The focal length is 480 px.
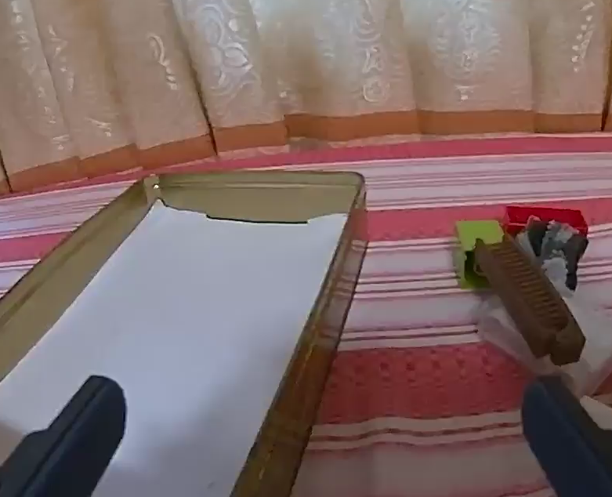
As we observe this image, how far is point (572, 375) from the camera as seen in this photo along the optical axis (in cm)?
20.5

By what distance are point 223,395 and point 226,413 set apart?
13mm

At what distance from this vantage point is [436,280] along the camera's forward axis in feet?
1.03

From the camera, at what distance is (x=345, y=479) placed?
0.19m

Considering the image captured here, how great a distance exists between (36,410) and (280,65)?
0.44 meters

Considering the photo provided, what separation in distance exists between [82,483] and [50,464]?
1.3 centimetres

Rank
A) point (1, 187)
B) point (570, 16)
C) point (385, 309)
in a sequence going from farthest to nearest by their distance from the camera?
point (1, 187), point (570, 16), point (385, 309)

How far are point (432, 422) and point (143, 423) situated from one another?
0.479 ft

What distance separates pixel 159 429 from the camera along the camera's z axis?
22.3cm

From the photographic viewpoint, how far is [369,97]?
1.729 feet

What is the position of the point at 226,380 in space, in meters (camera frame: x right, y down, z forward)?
(-0.043, 0.071, 0.249)

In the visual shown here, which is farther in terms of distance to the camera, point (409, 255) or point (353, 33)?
point (353, 33)

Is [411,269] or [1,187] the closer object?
[411,269]

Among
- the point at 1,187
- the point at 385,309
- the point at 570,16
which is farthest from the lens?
the point at 1,187

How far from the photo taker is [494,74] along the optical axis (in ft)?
1.68

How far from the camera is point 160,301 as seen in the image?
12.44 inches

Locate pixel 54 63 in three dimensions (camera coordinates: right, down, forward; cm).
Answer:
(-30.0, -21.8, 48.1)

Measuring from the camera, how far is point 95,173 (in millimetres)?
572

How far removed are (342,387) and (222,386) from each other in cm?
6.4

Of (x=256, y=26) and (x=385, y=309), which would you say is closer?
(x=385, y=309)

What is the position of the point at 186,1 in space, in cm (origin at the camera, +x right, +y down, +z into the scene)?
(-12.8, -26.0, 44.6)

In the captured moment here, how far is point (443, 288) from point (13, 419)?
0.28m

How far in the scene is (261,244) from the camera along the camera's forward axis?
37.0cm
